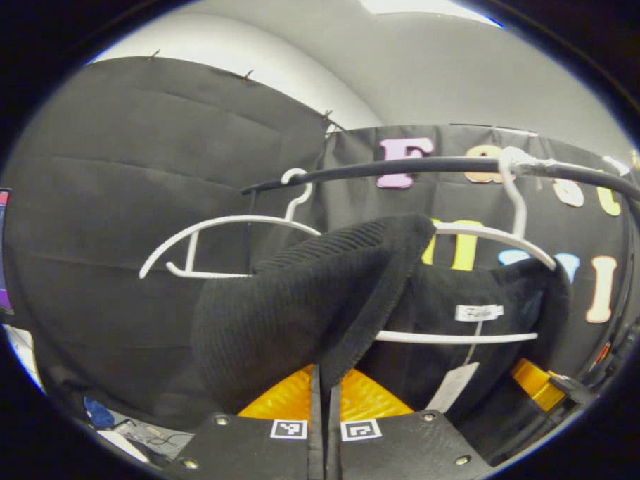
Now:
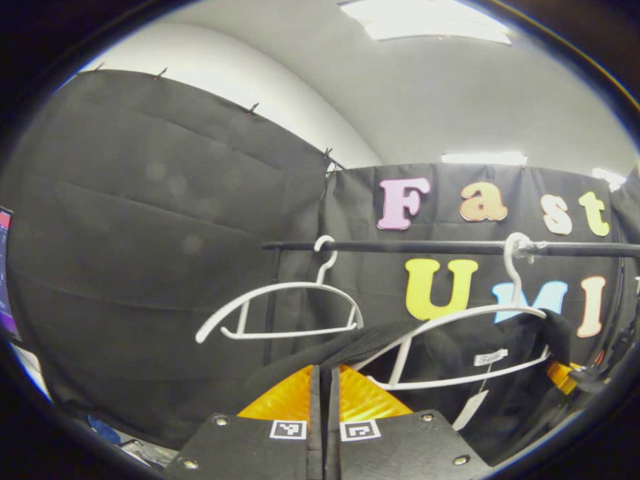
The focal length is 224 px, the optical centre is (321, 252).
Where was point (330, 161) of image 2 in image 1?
[330, 123]
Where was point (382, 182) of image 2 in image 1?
[383, 141]
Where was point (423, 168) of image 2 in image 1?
[426, 129]
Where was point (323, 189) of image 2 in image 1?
[322, 149]
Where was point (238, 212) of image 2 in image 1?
[230, 171]
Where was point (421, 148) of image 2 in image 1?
[428, 115]
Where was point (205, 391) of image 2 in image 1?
[197, 356]
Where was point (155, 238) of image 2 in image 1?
[146, 200]
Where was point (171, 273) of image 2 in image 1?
[161, 233]
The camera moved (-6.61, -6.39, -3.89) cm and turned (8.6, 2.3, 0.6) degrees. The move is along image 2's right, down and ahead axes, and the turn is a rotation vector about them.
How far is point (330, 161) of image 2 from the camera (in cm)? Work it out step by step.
Same point in image 1: (330, 123)
Lens distortion: too large to triangulate
Depth by eye ≈ 144.6 cm
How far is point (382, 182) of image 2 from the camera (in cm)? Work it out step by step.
Same point in image 1: (383, 141)
Lens distortion: too large to triangulate
Depth by eye ≈ 117.7 cm
